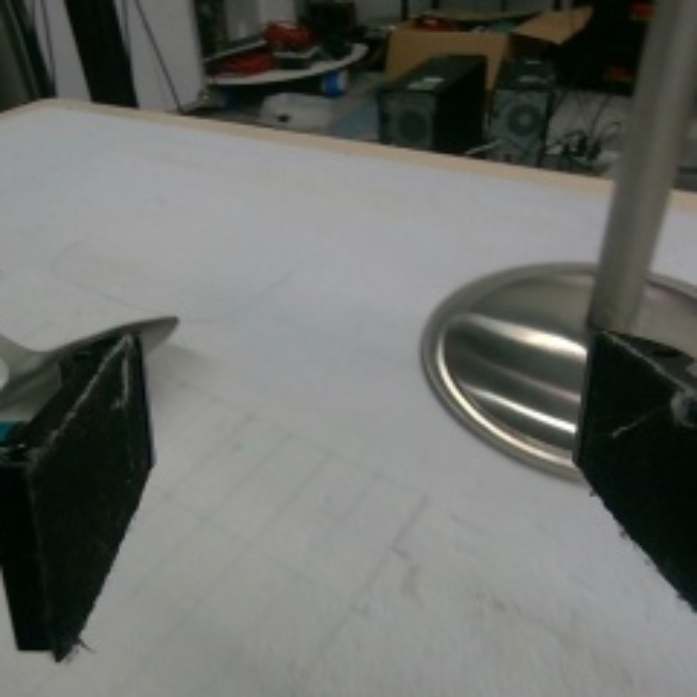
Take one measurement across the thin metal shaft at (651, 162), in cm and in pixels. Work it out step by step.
Physical size ≈ 1.6 cm
Endpoints: (624, 155), (674, 169)
Size in pixels = √((674 - 624)² + (169 - 155)²) = 52 px
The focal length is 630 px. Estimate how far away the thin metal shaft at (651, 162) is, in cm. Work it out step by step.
Depth = focal length · physical size / size in pixels = 630 · 1.6 / 52 = 19.4 cm
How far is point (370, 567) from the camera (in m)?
0.190
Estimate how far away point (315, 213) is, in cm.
39.5
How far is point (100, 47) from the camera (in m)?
1.361
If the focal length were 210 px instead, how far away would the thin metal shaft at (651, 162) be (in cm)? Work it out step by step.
Depth = focal length · physical size / size in pixels = 210 · 1.6 / 52 = 6.5 cm
